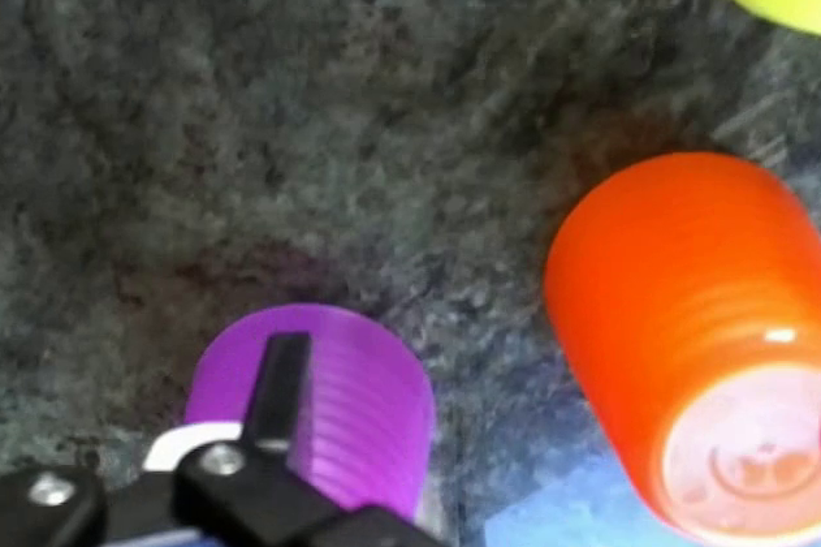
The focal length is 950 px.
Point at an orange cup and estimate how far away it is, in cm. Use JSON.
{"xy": [696, 294], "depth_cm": 20.3}
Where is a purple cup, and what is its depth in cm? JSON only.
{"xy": [372, 392], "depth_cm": 25.5}
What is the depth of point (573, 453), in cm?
30.0
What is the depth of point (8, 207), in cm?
27.1
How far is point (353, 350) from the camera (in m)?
0.265
